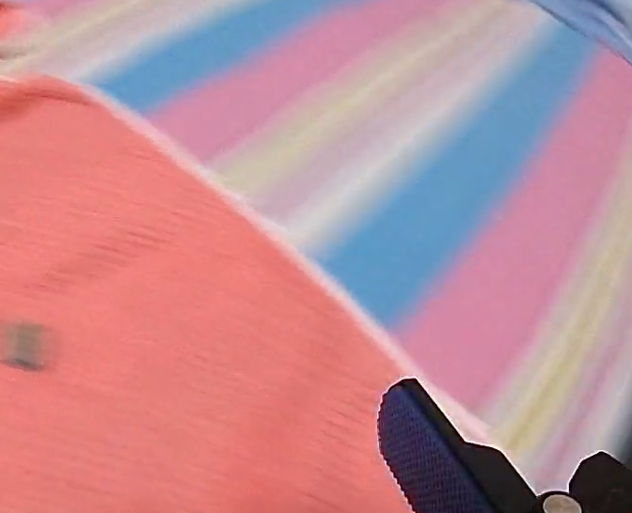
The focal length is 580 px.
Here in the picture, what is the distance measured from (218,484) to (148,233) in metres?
0.163

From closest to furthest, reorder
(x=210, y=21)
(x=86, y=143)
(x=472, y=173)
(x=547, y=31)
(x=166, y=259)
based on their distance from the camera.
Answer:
(x=166, y=259), (x=86, y=143), (x=472, y=173), (x=210, y=21), (x=547, y=31)

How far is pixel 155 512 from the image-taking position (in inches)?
9.70

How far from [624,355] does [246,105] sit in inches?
13.28

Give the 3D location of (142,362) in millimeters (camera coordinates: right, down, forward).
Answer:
(-90, 57, 296)

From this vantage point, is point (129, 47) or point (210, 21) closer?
point (129, 47)

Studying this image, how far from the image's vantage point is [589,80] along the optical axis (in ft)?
1.760

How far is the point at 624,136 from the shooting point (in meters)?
0.496

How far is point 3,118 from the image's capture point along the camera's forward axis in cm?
38.6

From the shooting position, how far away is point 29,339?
29.1cm

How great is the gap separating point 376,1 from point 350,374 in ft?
1.415

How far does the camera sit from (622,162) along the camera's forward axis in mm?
473

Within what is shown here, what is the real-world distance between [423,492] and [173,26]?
48.4cm

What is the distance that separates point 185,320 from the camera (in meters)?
0.317

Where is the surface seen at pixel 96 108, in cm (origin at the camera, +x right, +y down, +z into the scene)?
(-16.1, -11.2, 40.3)

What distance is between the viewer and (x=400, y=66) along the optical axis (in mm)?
497

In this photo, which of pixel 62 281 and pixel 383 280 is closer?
pixel 62 281
